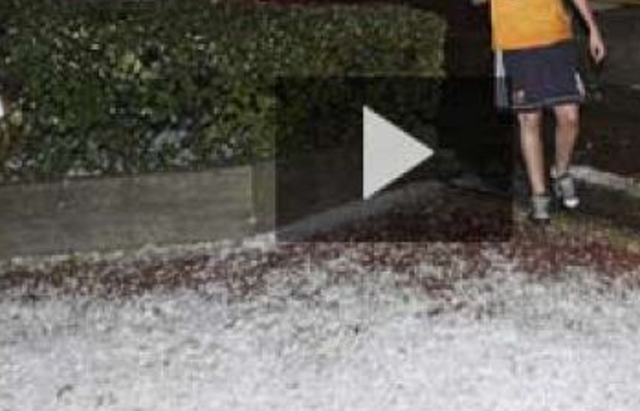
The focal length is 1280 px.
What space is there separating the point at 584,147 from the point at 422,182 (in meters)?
2.28

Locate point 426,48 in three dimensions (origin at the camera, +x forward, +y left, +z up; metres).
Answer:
(8.36, -0.70, 1.03)

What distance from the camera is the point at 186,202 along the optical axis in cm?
724

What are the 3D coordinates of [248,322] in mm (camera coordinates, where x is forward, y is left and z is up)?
(6042, 330, -539)

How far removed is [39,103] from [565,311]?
341cm

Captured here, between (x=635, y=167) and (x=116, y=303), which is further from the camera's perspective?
(x=635, y=167)

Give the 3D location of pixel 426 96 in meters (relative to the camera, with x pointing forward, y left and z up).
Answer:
(8.41, -0.70, 0.72)

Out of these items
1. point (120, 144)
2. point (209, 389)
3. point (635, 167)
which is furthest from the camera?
point (635, 167)

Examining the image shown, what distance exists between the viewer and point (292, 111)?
7581mm

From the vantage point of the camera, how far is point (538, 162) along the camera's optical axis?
731cm

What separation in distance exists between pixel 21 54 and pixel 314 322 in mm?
2823

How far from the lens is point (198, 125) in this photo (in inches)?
301

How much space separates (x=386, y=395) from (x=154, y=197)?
2524mm

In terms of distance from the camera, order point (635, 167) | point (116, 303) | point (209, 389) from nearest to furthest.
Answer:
point (209, 389), point (116, 303), point (635, 167)

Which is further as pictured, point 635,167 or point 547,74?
point 635,167

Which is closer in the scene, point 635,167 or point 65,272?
point 65,272

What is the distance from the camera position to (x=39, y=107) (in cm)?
761

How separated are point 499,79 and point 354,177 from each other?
42.6 inches

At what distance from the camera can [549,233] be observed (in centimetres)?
715

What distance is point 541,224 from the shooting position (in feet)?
23.9

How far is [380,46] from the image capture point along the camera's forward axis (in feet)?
26.6

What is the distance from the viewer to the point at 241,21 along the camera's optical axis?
8174mm

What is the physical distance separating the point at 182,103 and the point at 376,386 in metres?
2.87
